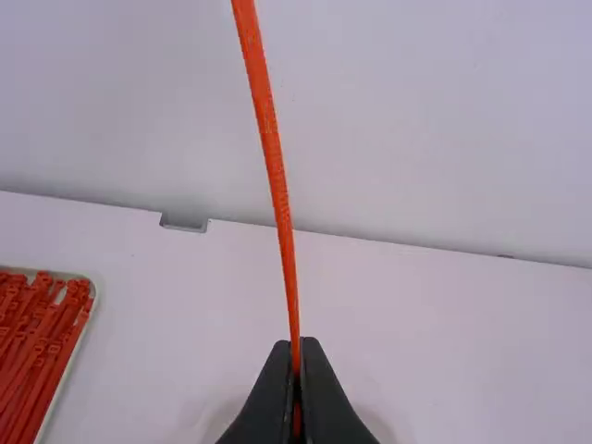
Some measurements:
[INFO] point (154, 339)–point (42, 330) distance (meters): 0.104
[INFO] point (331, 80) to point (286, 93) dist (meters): 0.057
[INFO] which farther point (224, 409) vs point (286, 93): point (286, 93)
